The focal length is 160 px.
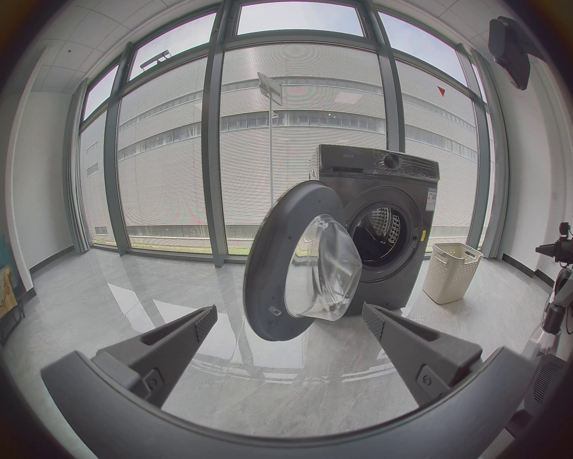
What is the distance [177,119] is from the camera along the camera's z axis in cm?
104.3

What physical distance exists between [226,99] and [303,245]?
55.89 inches

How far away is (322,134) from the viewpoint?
42.14 inches

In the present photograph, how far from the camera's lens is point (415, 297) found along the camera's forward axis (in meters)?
0.803

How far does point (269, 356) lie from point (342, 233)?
23.58 inches

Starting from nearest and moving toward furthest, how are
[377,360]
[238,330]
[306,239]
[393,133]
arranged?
[306,239]
[377,360]
[238,330]
[393,133]

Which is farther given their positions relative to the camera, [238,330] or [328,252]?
[238,330]

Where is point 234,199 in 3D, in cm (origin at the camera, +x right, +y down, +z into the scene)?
(-43.0, -24.8, 125.2)

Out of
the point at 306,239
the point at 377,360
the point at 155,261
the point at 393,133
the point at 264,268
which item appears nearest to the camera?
the point at 264,268

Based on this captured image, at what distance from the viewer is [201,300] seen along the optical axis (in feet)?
2.835

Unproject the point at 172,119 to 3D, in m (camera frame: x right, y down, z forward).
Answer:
(-1.049, -1.014, 1.042)

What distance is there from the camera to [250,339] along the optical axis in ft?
2.062

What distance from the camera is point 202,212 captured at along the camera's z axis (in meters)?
1.286

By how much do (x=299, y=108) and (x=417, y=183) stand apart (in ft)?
3.303

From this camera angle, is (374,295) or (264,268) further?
(374,295)

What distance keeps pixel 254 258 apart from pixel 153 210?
1.700m

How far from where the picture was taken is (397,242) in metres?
0.665

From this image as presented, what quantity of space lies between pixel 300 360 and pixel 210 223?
108.4cm

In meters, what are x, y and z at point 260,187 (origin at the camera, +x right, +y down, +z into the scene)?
(-0.204, -0.336, 1.216)

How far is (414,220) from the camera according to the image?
1.892ft

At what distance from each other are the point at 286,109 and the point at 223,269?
1.400 m

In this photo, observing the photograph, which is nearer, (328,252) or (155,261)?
(328,252)

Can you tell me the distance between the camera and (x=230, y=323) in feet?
2.356
